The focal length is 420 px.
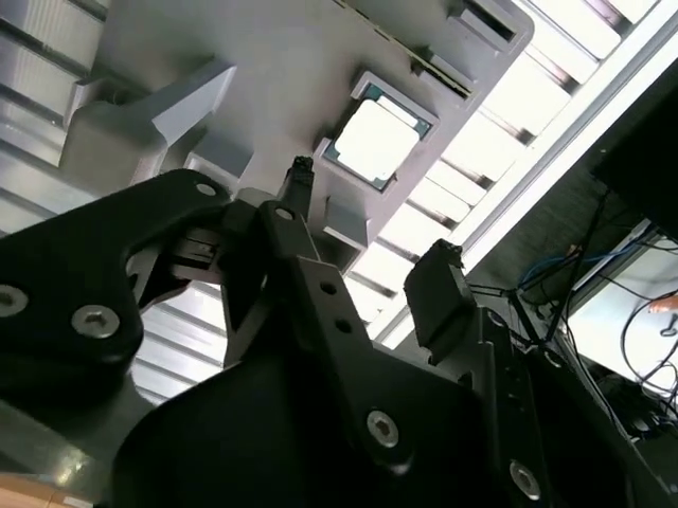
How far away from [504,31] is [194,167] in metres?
0.192

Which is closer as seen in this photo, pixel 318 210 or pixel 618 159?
pixel 318 210

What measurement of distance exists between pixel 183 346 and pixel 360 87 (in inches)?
11.34

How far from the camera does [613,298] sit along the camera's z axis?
4.073ft

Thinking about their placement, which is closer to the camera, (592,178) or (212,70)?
(212,70)

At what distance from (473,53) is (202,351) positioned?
336 mm

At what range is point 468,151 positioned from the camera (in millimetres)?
290

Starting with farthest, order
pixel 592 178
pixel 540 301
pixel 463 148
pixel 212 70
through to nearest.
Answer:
1. pixel 540 301
2. pixel 592 178
3. pixel 463 148
4. pixel 212 70

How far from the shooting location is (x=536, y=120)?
277mm

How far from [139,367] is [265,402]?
40.3cm

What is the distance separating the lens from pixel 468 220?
1.047 feet

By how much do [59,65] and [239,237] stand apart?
250 millimetres

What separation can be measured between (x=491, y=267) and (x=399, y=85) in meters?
1.213

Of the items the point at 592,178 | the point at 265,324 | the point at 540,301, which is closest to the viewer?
the point at 265,324

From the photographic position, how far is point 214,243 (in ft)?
0.336

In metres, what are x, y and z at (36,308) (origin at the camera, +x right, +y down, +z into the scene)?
(-0.043, 0.008, 0.060)

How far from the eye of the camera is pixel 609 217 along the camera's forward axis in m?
1.235

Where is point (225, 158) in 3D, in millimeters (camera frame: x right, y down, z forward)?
(-70, -59, 264)

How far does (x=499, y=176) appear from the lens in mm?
300

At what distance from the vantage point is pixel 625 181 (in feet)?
3.508

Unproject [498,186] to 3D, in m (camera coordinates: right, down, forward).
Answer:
(0.117, -0.047, 0.303)

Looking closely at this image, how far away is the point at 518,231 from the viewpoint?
1.293 m
